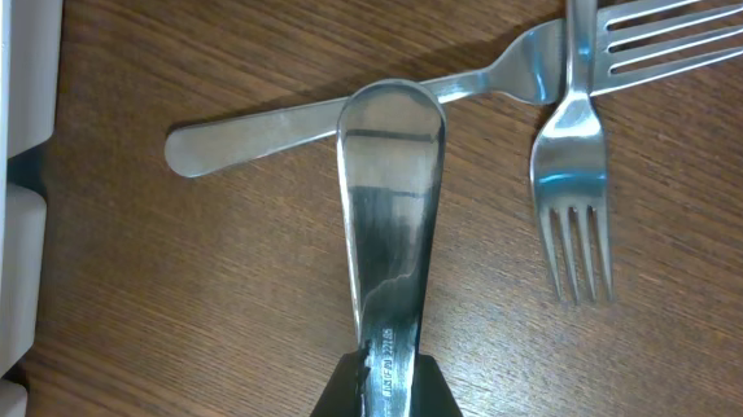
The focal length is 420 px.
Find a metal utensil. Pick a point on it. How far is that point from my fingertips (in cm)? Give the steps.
Where the fingertips would meet: pixel (384, 375), depth ≈ 9.5 cm
Metal utensil: pixel (568, 159), depth ≈ 14.9 cm
Forward = object depth - fingertip depth = 14.9 - 9.5 = 5.4 cm
Right of the fingertips ≈ 6.5 cm
Down from the fingertips ≈ -5.7 cm
Straight-line distance = √(forward² + right² + down²) = √(5.4² + 6.5² + (-5.7)²) = 10.2 cm
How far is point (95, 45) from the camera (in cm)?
15.4
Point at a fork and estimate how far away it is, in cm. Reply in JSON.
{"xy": [212, 145], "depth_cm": 16.0}
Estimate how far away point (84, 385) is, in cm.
20.2
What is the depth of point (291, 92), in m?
0.152
